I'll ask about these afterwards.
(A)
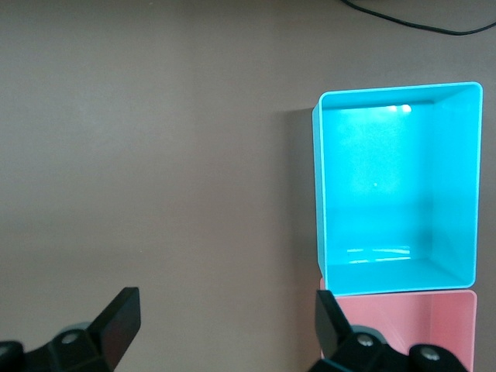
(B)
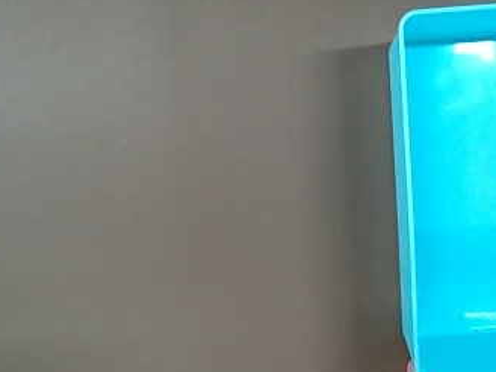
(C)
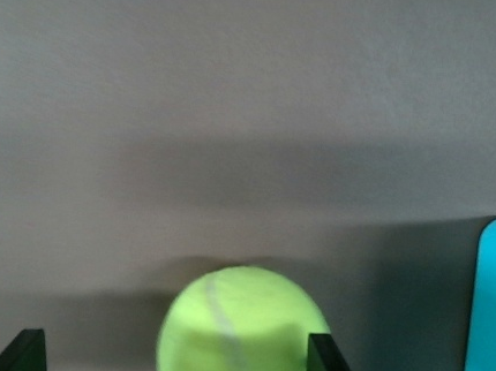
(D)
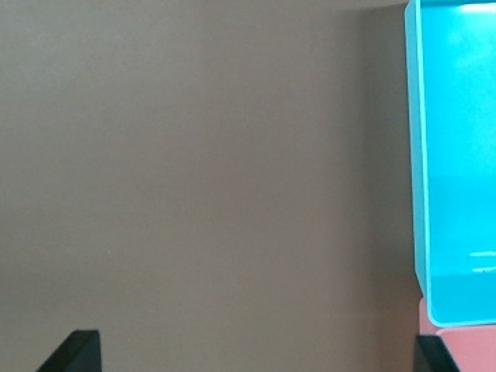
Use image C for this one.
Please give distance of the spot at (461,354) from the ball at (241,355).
13.6 cm
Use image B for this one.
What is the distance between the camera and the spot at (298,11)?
57.2 cm
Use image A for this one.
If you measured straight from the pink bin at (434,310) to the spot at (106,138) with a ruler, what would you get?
70.9 cm
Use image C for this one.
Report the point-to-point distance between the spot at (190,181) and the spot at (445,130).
12.3 cm
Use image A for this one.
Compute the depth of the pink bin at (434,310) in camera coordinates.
58.1 cm
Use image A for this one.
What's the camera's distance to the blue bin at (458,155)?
49.1 cm
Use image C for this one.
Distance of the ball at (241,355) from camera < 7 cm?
no
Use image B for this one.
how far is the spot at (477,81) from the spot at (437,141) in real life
7.0 cm
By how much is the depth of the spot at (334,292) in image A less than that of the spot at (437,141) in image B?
9.4 cm
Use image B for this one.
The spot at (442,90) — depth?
57.2 cm
